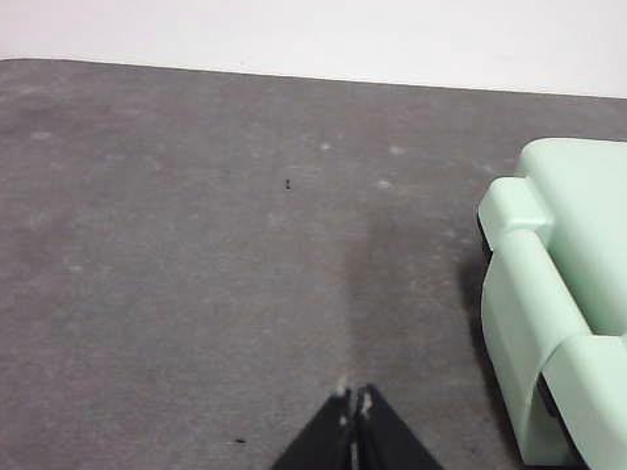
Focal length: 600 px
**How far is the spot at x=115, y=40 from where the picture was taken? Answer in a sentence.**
From the lens, the spot at x=115, y=40 is about 67.0 centimetres away.

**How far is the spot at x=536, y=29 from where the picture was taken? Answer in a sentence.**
From the lens, the spot at x=536, y=29 is about 66.2 centimetres away.

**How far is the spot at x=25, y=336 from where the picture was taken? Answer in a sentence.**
From the lens, the spot at x=25, y=336 is about 30.2 centimetres away.

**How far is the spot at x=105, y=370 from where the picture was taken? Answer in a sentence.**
From the lens, the spot at x=105, y=370 is about 28.4 centimetres away.

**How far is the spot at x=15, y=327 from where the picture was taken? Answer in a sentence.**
From the lens, the spot at x=15, y=327 is about 30.7 centimetres away.

